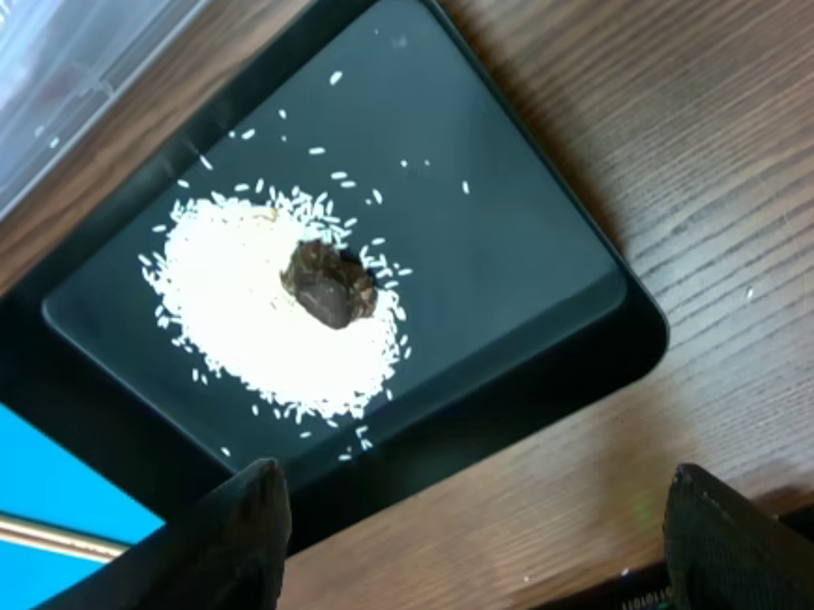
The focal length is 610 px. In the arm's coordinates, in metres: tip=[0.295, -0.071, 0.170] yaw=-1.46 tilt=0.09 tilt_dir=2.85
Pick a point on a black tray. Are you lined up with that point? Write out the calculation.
Black tray: pixel (498, 240)
Spot straight below the gripper: (492, 147)
Offset right in the picture ≈ 0.003 m
Offset up in the picture ≈ -0.042 m
Picture right, in the arm's axes = (cos(yaw), sin(yaw)) = (cos(-1.46), sin(-1.46)) = (0.111, -0.994)
Picture up, in the arm's axes = (-sin(yaw), cos(yaw)) = (0.994, 0.111)
Move = offset right × picture right + offset up × picture up = 0.003 × (0.111, -0.994) + (-0.042) × (0.994, 0.111) = (-0.041, -0.008) m
Target = tip + move = (0.295, -0.071) + (-0.041, -0.008) = (0.254, -0.079) m
Distance to move = √((-0.041)² + (-0.008)²) = 0.042 m
Lined up (within 0.02 m)? 0.042 ≥ 0.02, so no
